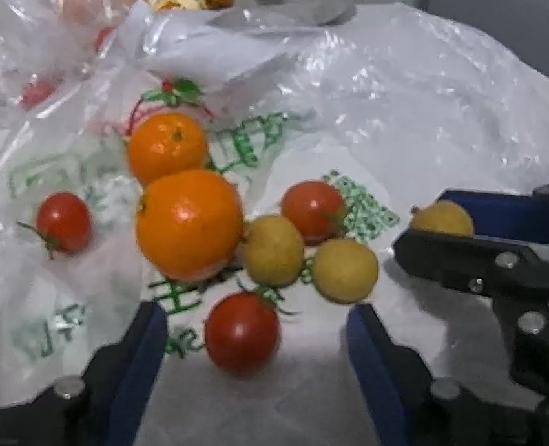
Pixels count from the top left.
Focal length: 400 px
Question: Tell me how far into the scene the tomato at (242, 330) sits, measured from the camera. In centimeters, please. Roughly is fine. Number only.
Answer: 12

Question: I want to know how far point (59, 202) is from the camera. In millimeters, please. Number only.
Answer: 159

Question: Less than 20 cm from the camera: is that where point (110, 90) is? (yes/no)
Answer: Yes.

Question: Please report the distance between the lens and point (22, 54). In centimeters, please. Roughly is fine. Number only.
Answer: 23

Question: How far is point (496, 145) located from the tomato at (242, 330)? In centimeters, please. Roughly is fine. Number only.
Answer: 17

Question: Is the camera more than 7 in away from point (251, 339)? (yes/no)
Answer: No.

